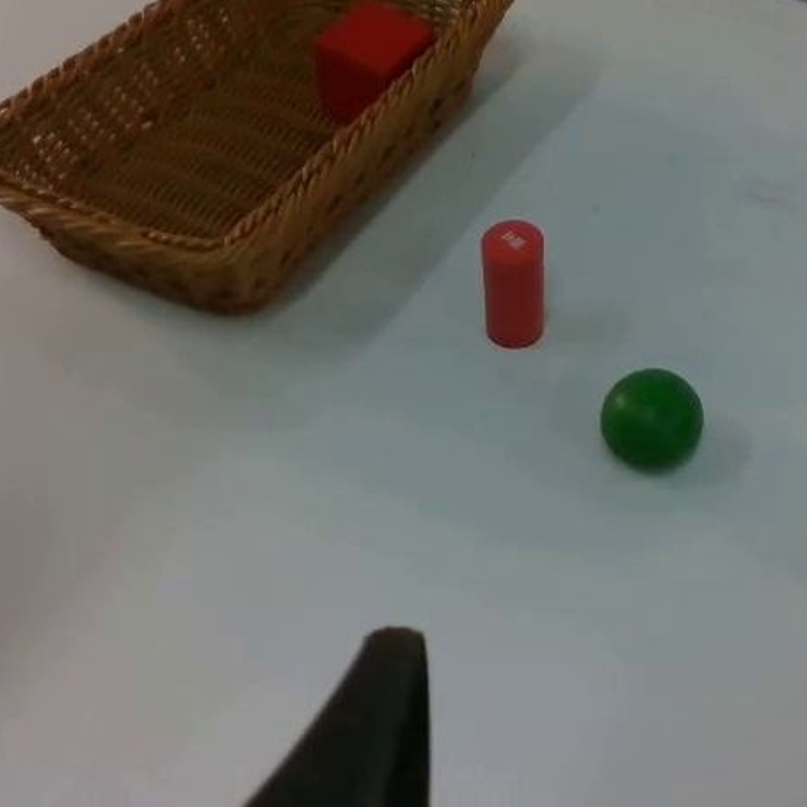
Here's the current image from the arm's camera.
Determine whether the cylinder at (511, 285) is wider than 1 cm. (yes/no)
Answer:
yes
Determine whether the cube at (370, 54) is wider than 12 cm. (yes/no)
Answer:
no
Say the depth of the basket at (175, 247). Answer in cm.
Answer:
49.3 cm.
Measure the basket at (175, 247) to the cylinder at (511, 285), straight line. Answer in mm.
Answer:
Looks like 153 mm.
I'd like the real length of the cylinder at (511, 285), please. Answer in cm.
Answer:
Looks like 6.4 cm.
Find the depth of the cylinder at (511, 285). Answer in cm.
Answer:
Approximately 49.8 cm.
